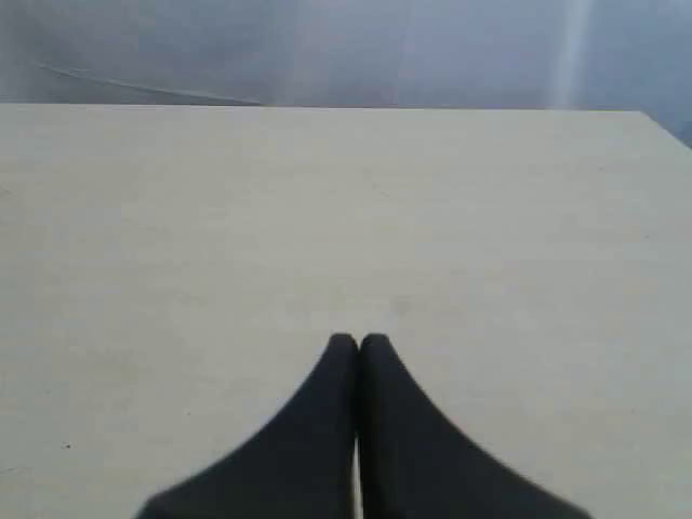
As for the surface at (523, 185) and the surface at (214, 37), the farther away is the surface at (214, 37).
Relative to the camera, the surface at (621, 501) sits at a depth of 26.4 cm.
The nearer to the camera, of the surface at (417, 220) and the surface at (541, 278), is the surface at (541, 278).
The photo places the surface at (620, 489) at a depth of 26.9 cm.
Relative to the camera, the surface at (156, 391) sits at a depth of 30.5 cm.
